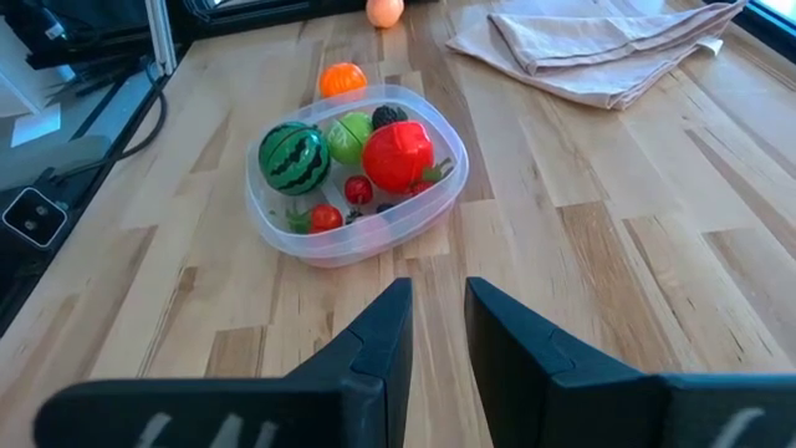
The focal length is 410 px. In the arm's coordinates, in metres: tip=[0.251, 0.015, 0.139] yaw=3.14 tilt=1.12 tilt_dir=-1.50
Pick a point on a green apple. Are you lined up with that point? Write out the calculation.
Green apple: at (350, 131)
Where the gripper would land, going straight down: (468, 445)
Error right in the picture ≈ -0.070 m
Error up in the picture ≈ 0.220 m
Picture right, in the arm's axes = (cos(yaw), sin(yaw)) = (cos(3.14), sin(3.14)) = (-1.000, 0.002)
Picture up, in the arm's axes = (-sin(yaw), cos(yaw)) = (-0.002, -1.000)
Move = error right × picture right + error up × picture up = -0.070 × (-1.000, 0.002) + 0.220 × (-0.002, -1.000) = (0.070, -0.220) m
Target = tip + move = (0.251, 0.015) + (0.070, -0.220) = (0.321, -0.205) m
Distance to move = √(0.070² + (-0.220)²) = 0.231 m
Lined up (within 0.02 m)? 0.231 ≥ 0.02, so no
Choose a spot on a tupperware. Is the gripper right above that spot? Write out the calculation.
Tupperware: at (336, 248)
Where the gripper would land, going straight down: (468, 445)
Error right in the picture ≈ -0.073 m
Error up in the picture ≈ 0.110 m
Picture right, in the arm's axes = (cos(yaw), sin(yaw)) = (cos(3.14), sin(3.14)) = (-1.000, 0.002)
Picture up, in the arm's axes = (-sin(yaw), cos(yaw)) = (-0.002, -1.000)
Move = error right × picture right + error up × picture up = -0.073 × (-1.000, 0.002) + 0.110 × (-0.002, -1.000) = (0.073, -0.110) m
Target = tip + move = (0.251, 0.015) + (0.073, -0.110) = (0.324, -0.095) m
Distance to move = √(0.073² + (-0.110)²) = 0.132 m
Lined up (within 0.02 m)? 0.132 ≥ 0.02, so no
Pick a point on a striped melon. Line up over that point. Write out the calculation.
Striped melon: at (294, 149)
Where the gripper would land, going straight down: (468, 445)
Error right in the picture ≈ -0.108 m
Error up in the picture ≈ 0.191 m
Picture right, in the arm's axes = (cos(yaw), sin(yaw)) = (cos(3.14), sin(3.14)) = (-1.000, 0.002)
Picture up, in the arm's axes = (-sin(yaw), cos(yaw)) = (-0.002, -1.000)
Move = error right × picture right + error up × picture up = -0.108 × (-1.000, 0.002) + 0.191 × (-0.002, -1.000) = (0.108, -0.191) m
Target = tip + move = (0.251, 0.015) + (0.108, -0.191) = (0.359, -0.176) m
Distance to move = √(0.108² + (-0.191)²) = 0.219 m
Already lined up (within 0.02 m)? 0.219 ≥ 0.02, so no
